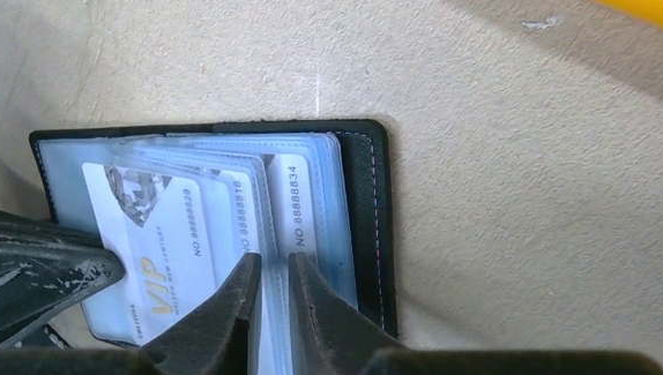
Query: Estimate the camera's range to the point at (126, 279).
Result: 190 mm
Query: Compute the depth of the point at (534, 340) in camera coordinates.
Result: 136 mm
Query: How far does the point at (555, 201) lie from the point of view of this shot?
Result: 123 mm
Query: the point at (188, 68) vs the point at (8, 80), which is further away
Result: the point at (8, 80)
